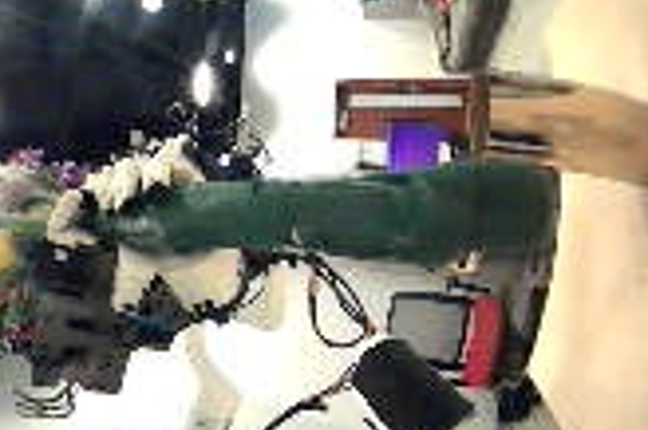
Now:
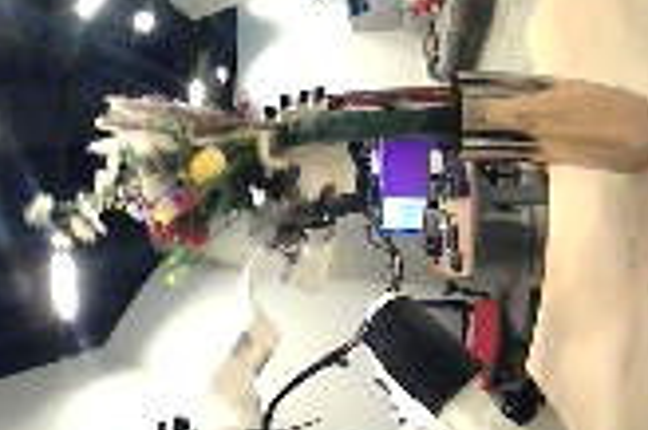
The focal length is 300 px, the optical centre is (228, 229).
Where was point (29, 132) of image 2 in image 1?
[32, 112]
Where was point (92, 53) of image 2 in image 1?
[98, 34]
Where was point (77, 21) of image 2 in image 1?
[83, 1]
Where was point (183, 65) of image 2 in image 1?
[190, 46]
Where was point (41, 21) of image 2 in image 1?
[46, 1]
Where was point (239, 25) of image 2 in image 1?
[248, 7]
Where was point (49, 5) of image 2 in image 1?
out of view
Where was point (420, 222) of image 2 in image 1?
hidden
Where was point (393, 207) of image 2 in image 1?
hidden
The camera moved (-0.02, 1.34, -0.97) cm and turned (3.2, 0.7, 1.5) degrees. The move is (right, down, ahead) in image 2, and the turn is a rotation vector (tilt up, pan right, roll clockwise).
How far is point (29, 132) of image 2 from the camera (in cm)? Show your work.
Same point in image 1: (32, 112)
Lens distortion: too large to triangulate
Depth ~ 248.9 cm
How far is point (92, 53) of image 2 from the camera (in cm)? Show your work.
Same point in image 1: (98, 34)
Lens distortion: too large to triangulate
Depth ~ 290.9 cm
